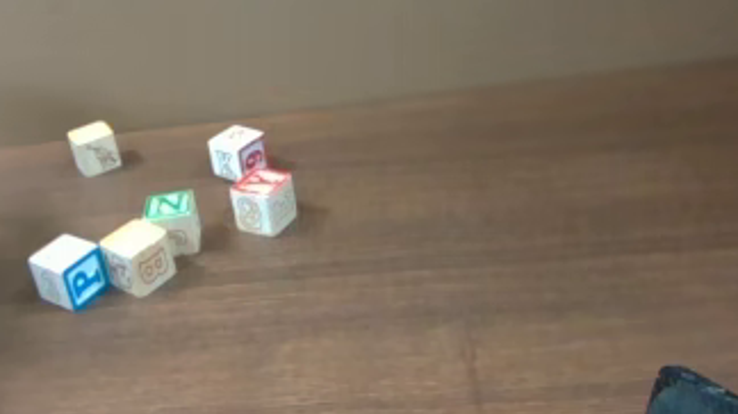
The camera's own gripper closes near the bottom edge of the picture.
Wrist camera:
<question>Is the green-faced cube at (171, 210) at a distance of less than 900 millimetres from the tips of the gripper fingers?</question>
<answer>yes</answer>
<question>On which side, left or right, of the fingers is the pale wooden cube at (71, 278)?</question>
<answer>left</answer>
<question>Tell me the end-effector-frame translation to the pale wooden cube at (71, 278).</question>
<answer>126 millimetres to the left, then 181 millimetres down, then 275 millimetres forward</answer>
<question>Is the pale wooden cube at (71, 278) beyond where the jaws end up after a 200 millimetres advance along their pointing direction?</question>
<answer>yes</answer>
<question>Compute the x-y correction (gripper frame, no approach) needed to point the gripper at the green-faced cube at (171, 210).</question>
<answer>74 millimetres to the left, then 163 millimetres down</answer>
